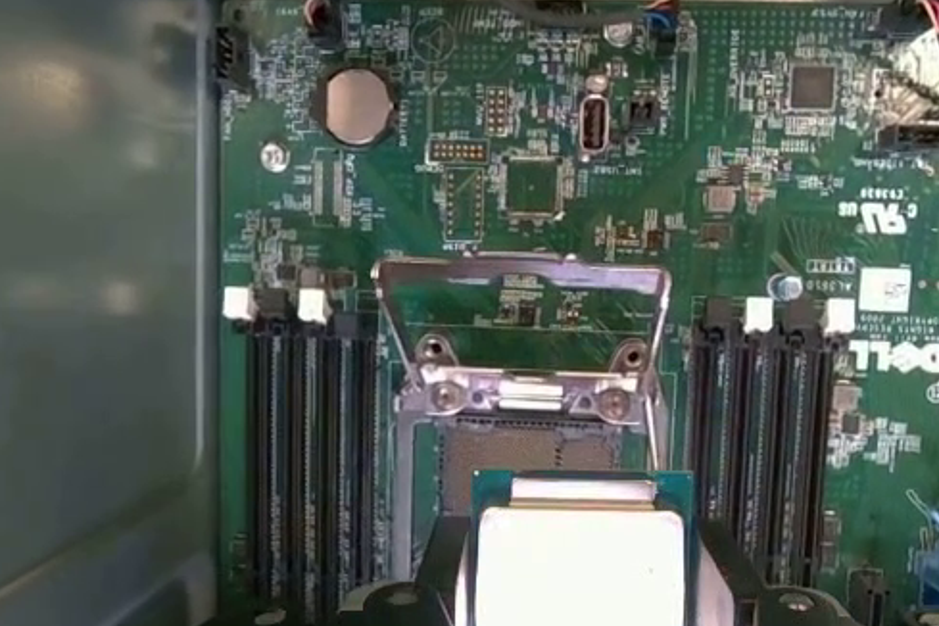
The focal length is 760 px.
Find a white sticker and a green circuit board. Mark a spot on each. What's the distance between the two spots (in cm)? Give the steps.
White sticker: at (886, 288), depth ≈ 20.2 cm
Green circuit board: at (770, 164), depth ≈ 20.1 cm
Difference in the image plane ≈ 4.6 cm
Depth difference = 20.2 - 20.1 = 0.1 cm
Distance = sqrt(difference in the image plane^2 + depth difference^2) = sqrt(4.6^2 + 0.1^2) = 4.6 cm
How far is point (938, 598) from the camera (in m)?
0.201
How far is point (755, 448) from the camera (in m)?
0.204
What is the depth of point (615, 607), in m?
0.138
